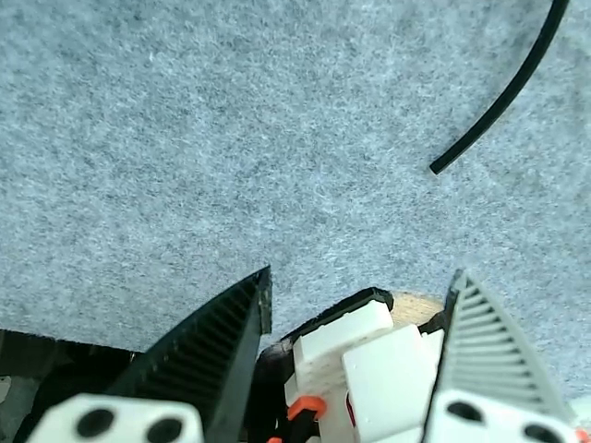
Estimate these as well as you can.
Pixel (x=517, y=289) further away than pixel (x=71, y=242)? (Y/N) Answer: Y
Next, the distance between pixel (x=71, y=242) and pixel (x=143, y=320). (Unit: centimetres) Answer: 5.6
Say how far pixel (x=545, y=129) is from pixel (x=517, y=289). (Unit: centimetres) Answer: 9.8
Depth of pixel (x=151, y=118) from the viewer in centimetres? Answer: 15.1
